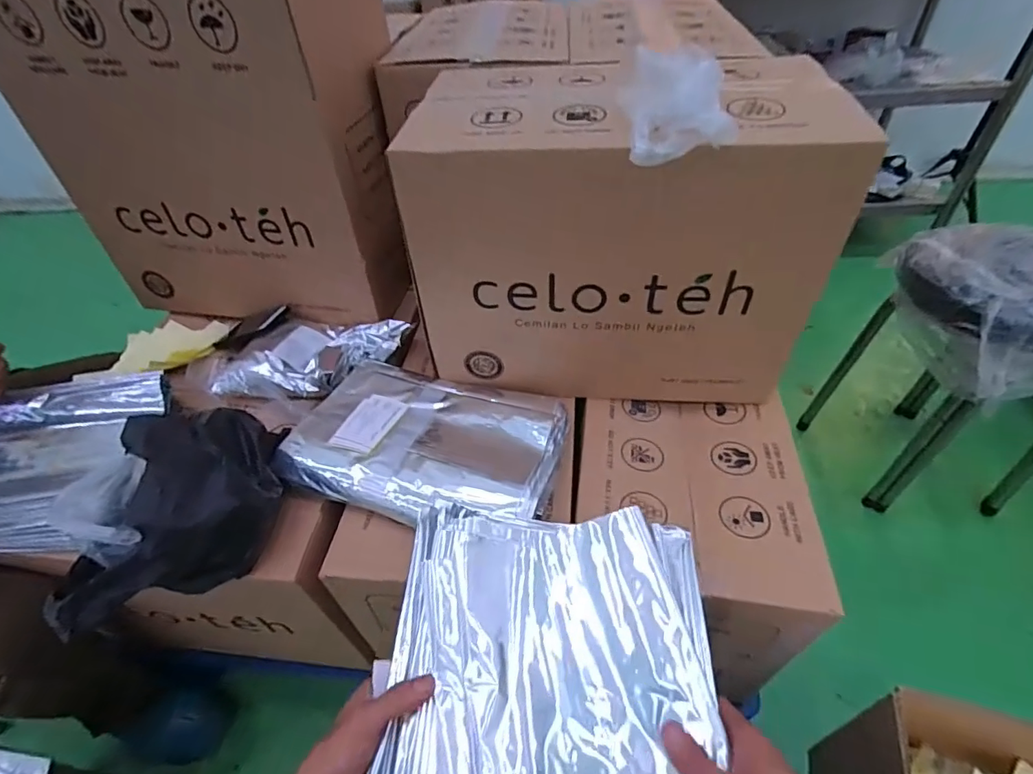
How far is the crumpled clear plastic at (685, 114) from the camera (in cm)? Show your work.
Opposite edges: (646, 47), (646, 167)
Physical span ~ 10.2 cm
Span in the image = 167 - 47 = 120 px
Focal length ~ 490 px
Distance = focal length * physical span / span in the image = 490 * 10.2 / 120 = 41.6 cm
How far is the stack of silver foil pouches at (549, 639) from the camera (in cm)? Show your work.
Opposite edges: (370, 765), (728, 765)
Physical span ~ 27.6 cm
Span in the image = 728 - 370 = 358 px
Distance = focal length * physical span / span in the image = 490 * 27.6 / 358 = 37.8 cm
